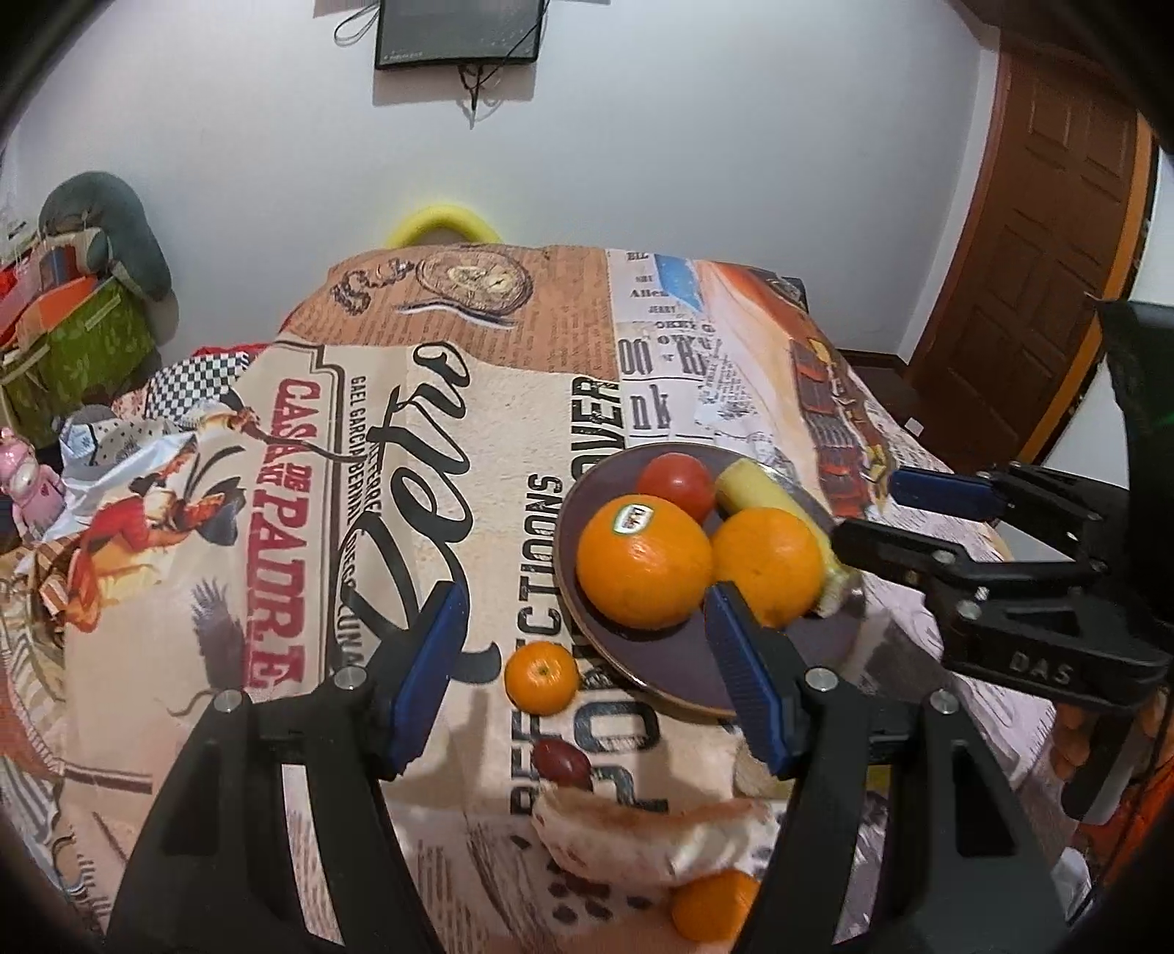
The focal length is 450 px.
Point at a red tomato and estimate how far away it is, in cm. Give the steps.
Location: (676, 485)
Edges: (646, 465), (715, 499)
Size in pixels = sqrt((715 - 646)^2 + (499 - 465)^2) = 77 px
Real size ≈ 4.6 cm
Distance = focal length * real size / size in pixels = 450 * 4.6 / 77 = 26.9 cm
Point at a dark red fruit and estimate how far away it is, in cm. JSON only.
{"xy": [562, 760], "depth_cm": 16.4}
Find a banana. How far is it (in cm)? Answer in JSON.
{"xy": [746, 488], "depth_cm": 27.2}
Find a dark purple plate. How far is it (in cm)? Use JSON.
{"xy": [661, 672], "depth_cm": 19.8}
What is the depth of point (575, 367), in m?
0.394
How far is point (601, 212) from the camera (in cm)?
114.5
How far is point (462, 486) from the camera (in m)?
0.284
